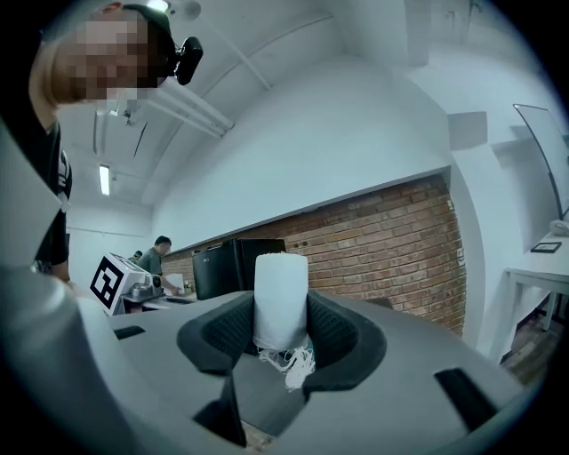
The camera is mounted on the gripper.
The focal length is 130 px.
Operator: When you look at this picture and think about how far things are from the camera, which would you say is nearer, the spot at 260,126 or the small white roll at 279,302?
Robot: The small white roll at 279,302
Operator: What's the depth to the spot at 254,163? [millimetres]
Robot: 1145 millimetres
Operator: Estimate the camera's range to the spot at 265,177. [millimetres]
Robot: 1060 millimetres
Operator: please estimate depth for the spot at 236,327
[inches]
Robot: 2.6 inches
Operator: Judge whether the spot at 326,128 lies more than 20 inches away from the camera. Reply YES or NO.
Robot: YES
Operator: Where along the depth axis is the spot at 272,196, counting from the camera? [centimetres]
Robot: 100.0 centimetres
